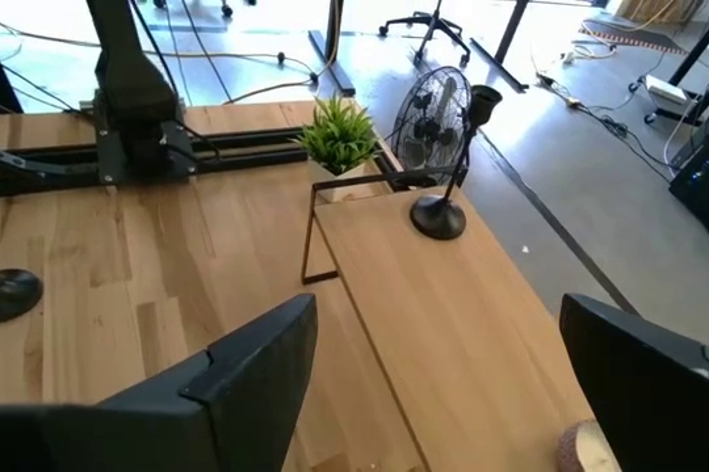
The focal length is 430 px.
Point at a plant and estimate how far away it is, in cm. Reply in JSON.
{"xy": [339, 139], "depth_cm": 61.3}
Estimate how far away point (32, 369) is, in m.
0.435
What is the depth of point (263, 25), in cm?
283.7
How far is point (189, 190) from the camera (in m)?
0.645
